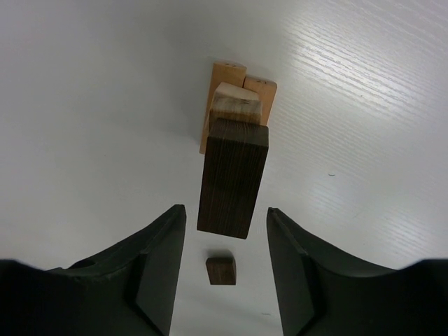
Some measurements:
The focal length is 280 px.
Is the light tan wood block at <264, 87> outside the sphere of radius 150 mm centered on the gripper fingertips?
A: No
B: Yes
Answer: A
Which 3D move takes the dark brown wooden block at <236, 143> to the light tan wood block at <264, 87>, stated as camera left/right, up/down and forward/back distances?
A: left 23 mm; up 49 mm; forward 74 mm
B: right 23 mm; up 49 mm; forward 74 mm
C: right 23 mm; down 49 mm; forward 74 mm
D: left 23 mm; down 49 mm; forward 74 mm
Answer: B
